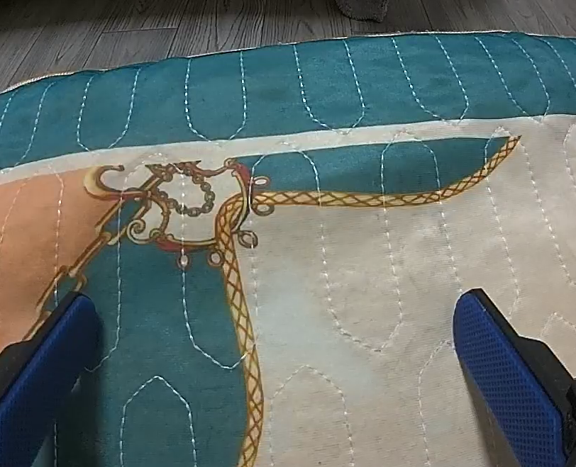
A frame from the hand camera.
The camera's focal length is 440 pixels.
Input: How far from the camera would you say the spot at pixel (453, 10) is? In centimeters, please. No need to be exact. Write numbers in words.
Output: Fifty-seven centimetres.
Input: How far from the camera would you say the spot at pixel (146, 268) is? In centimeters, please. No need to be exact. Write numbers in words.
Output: Twelve centimetres.
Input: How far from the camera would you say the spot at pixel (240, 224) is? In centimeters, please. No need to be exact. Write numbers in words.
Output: Thirteen centimetres.
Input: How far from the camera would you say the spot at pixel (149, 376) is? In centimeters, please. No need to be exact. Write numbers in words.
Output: Eleven centimetres.
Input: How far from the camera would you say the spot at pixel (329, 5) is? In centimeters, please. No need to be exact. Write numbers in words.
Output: Fifty-six centimetres.
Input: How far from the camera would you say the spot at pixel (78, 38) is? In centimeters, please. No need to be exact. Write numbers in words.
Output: Fifty-three centimetres.
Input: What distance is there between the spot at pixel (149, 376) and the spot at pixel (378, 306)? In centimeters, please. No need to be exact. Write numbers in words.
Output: Six centimetres.
